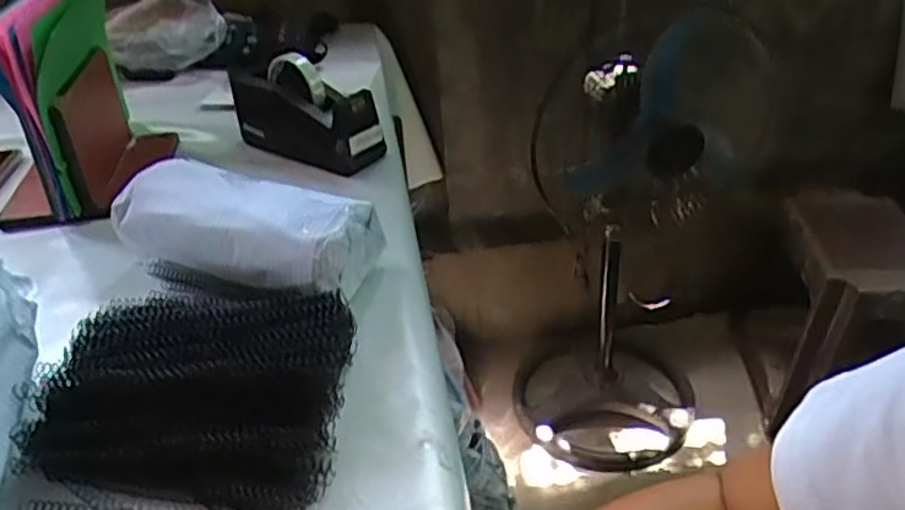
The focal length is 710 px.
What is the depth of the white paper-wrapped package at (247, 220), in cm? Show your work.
Edge pixels: (114, 199), (376, 262)
Actual size: about 26.3 cm
Size in pixels = sqrt((376 - 114)^2 + (262 - 199)^2) = 269 px
Depth = focal length * actual size / size in pixels = 710 * 26.3 / 269 = 69.4 cm
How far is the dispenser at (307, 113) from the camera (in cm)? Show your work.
Edge pixels: (228, 81), (383, 132)
Actual size: about 20.8 cm
Size in pixels = sqrt((383 - 228)^2 + (132 - 81)^2) = 163 px
Depth = focal length * actual size / size in pixels = 710 * 20.8 / 163 = 90.6 cm
